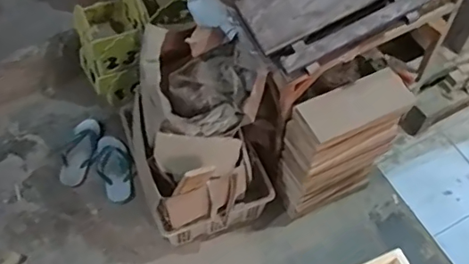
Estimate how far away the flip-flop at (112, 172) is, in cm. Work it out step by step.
Edge pixels: (103, 136), (129, 201)
Physical size ≈ 23.0 cm
Size in the image = √((129 − 103)² + (201 − 136)²) = 70 px
Focal length ≈ 500 px
Distance = focal length × physical size / size in the image = 500 × 23.0 / 70 = 164.3 cm
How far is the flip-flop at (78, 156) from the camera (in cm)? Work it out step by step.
Edge pixels: (91, 118), (67, 185)
Physical size ≈ 24.2 cm
Size in the image = √((91 − 67)² + (185 − 118)²) = 71 px
Distance = focal length × physical size / size in the image = 500 × 24.2 / 71 = 170.4 cm
